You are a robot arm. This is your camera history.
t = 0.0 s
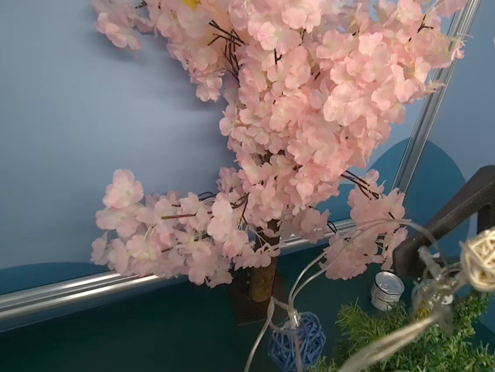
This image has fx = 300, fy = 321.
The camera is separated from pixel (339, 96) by 13 inches.
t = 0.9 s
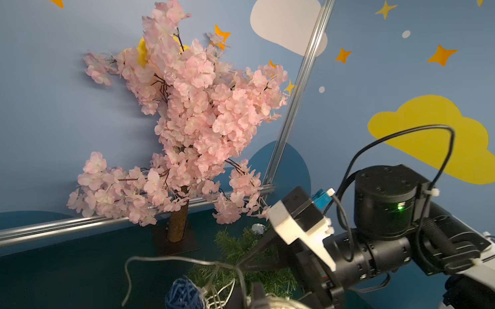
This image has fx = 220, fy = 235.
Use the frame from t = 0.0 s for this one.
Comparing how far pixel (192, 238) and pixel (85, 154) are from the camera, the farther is pixel (85, 154).
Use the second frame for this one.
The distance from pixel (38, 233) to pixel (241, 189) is 22 inches.
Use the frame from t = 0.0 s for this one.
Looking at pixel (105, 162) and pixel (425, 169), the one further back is pixel (425, 169).
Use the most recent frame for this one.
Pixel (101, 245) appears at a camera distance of 26 inches.
